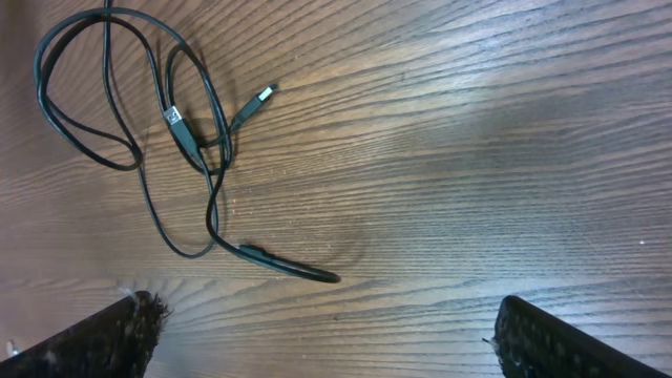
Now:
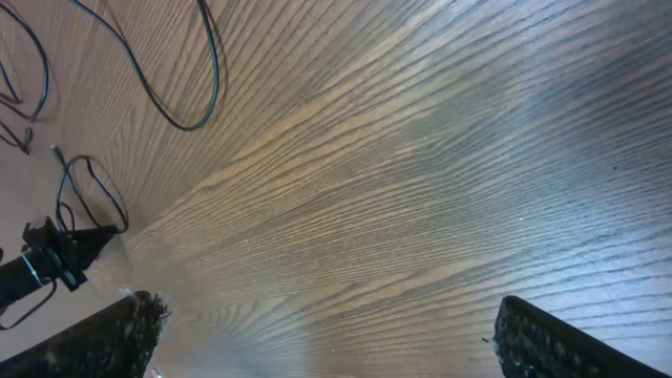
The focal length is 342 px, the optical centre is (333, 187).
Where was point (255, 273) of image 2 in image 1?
[230, 244]
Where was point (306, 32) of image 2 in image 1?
out of view
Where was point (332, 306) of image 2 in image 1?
[328, 303]
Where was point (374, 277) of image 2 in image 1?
[406, 278]
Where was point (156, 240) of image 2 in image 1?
[89, 175]
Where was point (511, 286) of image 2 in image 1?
[589, 318]
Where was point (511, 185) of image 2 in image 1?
[649, 200]
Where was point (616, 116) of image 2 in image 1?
out of view
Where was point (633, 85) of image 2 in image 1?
out of view
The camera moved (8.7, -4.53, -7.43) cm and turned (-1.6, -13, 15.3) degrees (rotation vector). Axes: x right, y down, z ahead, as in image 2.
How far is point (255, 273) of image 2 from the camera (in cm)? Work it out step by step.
In image 1: (230, 244)
Lens distortion: small
Without the rotation = (230, 244) rotated by (1.6, 13, -15.3) degrees = (326, 246)
Disparity in x = 326 − 255 = 71 px
Pixels from centre = 326 − 333 = -7 px
Depth = (focal length × move right − pixels from centre × move ahead) ÷ disparity = (342 × 8.7 − (-7) × (-7.43)) ÷ 71 = (2975.4 − 52.01) ÷ 71 = 2923.39 ÷ 71 = 41.2 cm
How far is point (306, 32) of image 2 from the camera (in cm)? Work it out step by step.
In image 1: out of view, so can't triangulate
Depth ≈ 24.1 cm
